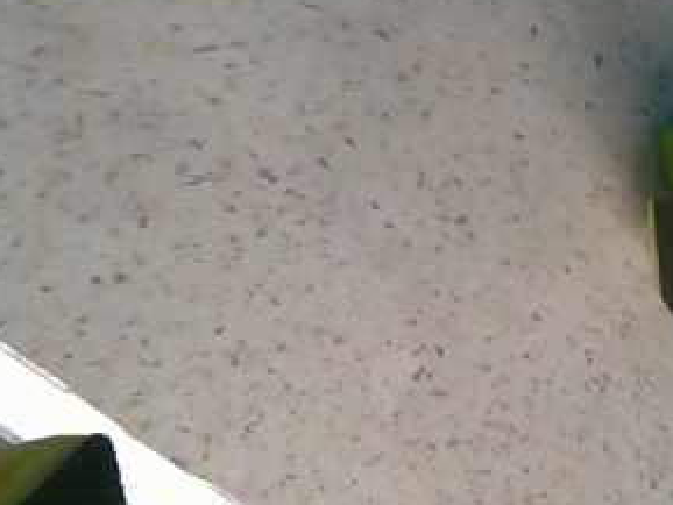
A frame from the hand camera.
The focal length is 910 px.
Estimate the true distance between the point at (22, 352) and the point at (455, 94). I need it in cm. 15.3 centimetres.
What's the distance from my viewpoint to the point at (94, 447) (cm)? 9.1 centimetres.
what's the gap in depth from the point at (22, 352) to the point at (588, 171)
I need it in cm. 4.4 centimetres.
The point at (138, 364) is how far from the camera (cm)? 28.1 centimetres.
